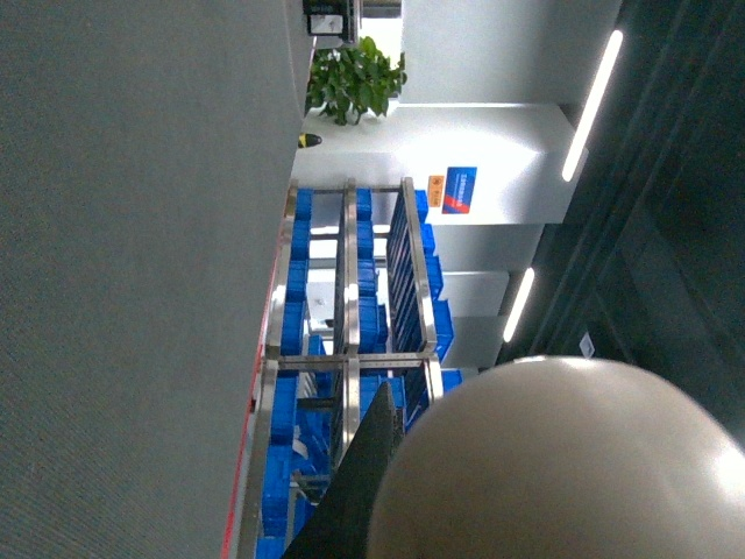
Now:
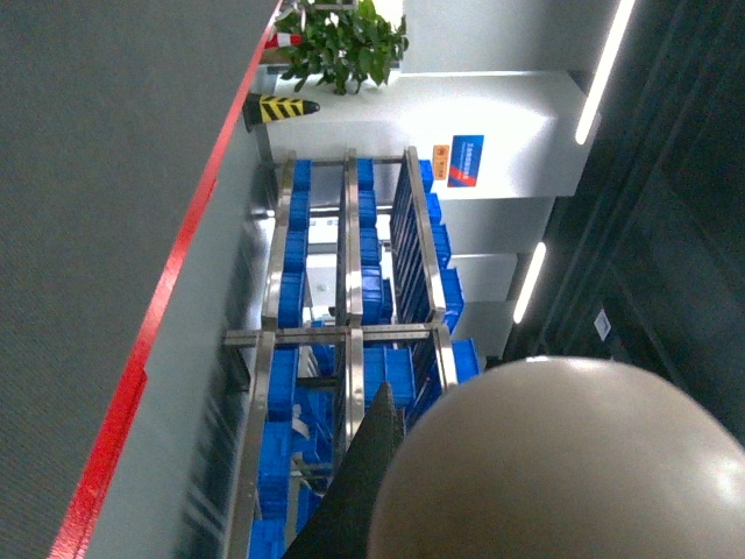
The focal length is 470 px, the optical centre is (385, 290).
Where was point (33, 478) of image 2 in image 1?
out of view
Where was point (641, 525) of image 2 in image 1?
on the gripper
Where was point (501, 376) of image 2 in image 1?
on the gripper
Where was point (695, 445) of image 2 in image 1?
on the gripper
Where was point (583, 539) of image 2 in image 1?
on the gripper
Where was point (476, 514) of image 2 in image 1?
on the gripper
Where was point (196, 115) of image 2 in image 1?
[253, 311]
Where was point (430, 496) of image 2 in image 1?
on the gripper
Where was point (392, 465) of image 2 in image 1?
on the gripper
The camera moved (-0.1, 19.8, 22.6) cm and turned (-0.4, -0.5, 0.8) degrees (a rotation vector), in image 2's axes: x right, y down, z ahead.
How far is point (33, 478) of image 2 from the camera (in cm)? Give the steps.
Match in image 1: out of view, so can't triangulate
Estimated depth ≈ 21.3 cm
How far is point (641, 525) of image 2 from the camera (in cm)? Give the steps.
Match in image 1: it moves with the camera, so can't triangulate
Estimated depth ≈ 6.1 cm
